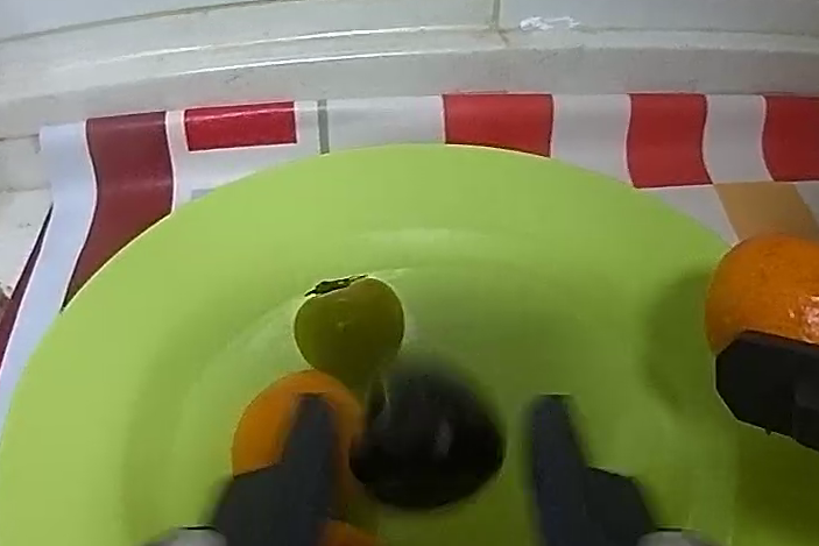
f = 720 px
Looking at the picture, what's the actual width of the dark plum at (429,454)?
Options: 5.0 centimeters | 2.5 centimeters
2.5 centimeters
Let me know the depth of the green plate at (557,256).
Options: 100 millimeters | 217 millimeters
217 millimeters
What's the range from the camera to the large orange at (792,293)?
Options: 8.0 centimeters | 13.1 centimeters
13.1 centimeters
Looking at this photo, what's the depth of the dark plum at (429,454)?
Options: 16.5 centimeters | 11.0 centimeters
11.0 centimeters
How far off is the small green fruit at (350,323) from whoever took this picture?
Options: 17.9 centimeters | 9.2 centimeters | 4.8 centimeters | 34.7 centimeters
17.9 centimeters
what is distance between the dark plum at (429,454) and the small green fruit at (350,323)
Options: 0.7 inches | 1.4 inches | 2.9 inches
2.9 inches
